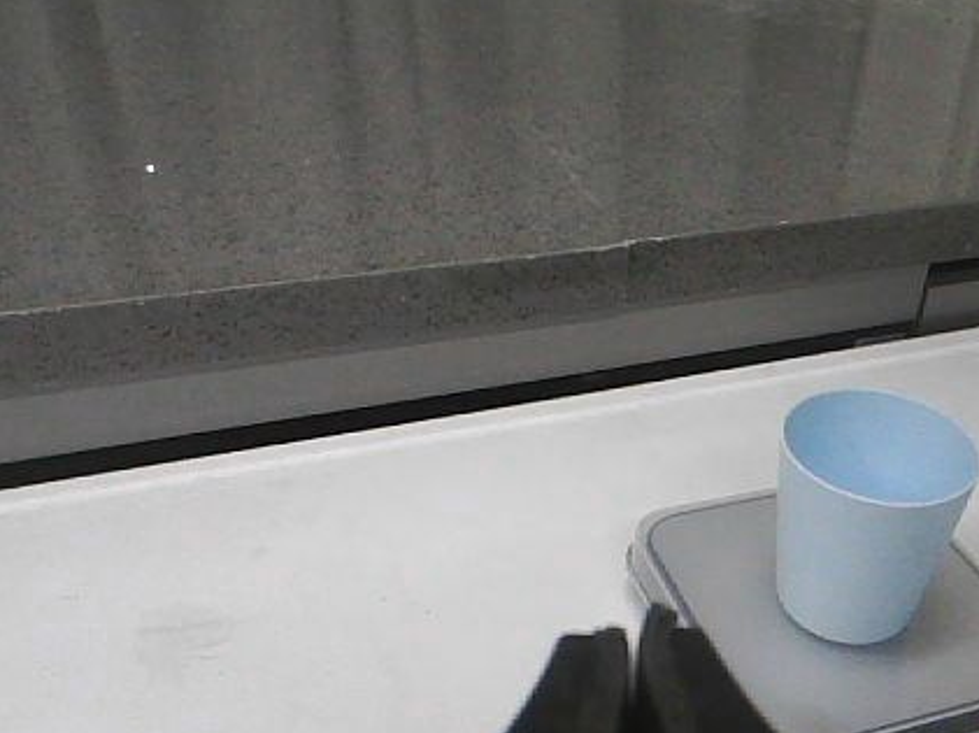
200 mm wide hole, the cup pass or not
yes
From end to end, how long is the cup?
99 mm
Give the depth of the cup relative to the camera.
462 mm
